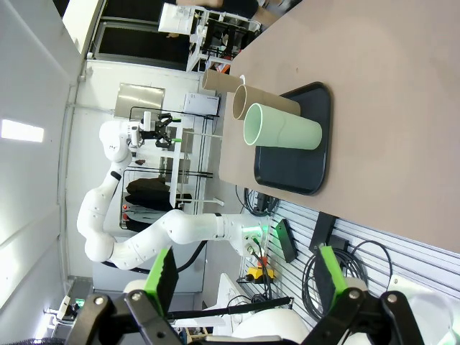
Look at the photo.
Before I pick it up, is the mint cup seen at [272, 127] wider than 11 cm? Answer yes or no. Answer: no
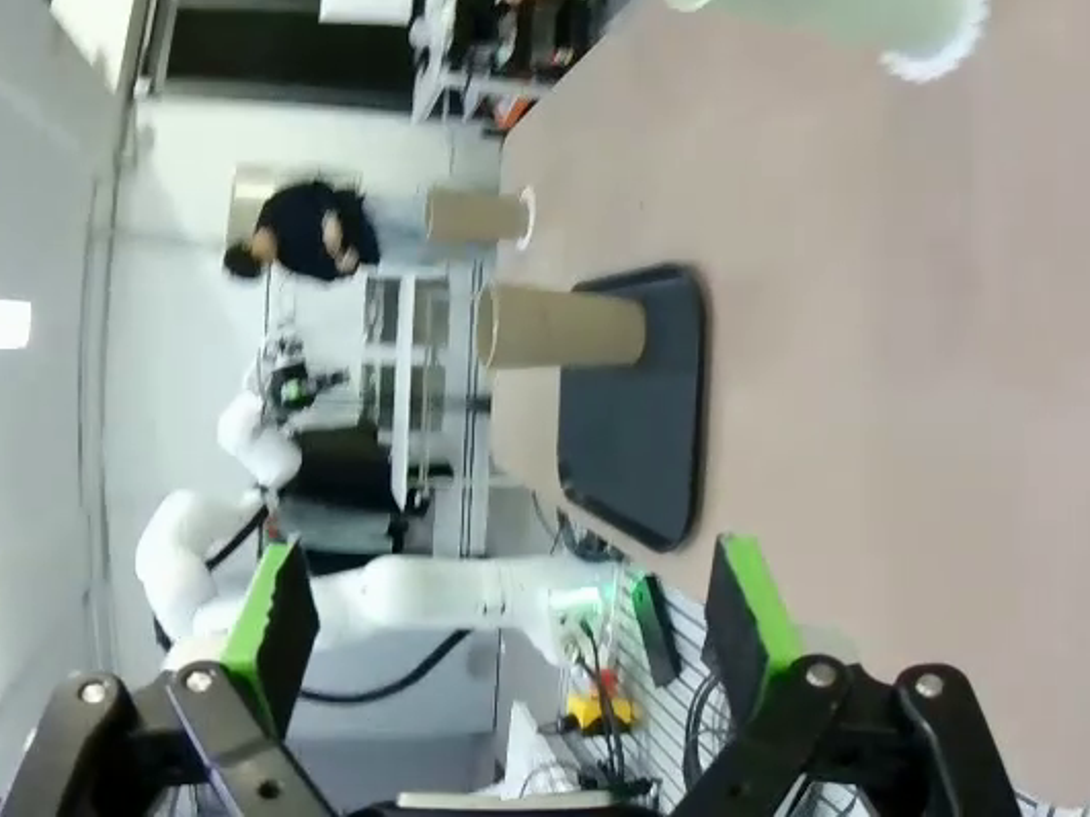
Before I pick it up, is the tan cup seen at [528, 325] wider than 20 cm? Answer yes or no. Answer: no
